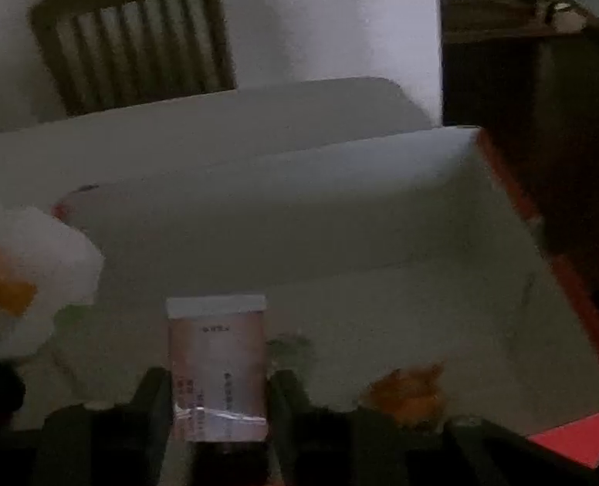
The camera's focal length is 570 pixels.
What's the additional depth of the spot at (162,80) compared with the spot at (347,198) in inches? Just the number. 33.9
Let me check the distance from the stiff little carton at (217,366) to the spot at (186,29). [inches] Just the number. 46.6
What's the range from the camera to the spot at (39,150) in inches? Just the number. 23.6
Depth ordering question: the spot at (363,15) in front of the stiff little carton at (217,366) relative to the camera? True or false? false
